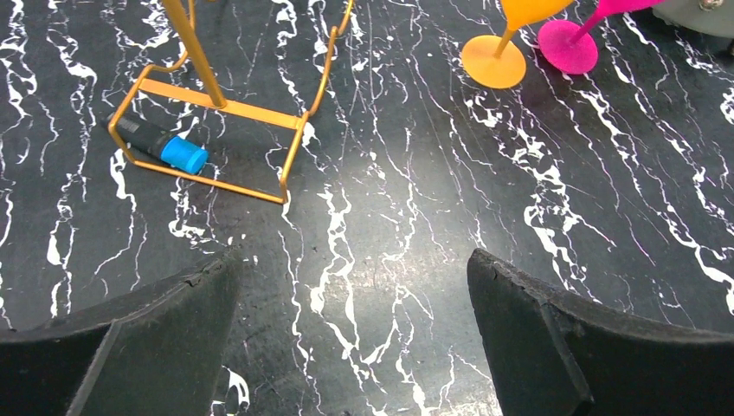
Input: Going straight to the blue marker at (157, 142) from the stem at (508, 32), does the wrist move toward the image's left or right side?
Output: left
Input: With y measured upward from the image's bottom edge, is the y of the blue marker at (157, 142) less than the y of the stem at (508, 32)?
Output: yes
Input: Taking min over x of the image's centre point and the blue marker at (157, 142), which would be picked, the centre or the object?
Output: the object
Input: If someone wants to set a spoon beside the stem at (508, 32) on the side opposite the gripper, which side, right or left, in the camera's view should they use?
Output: right
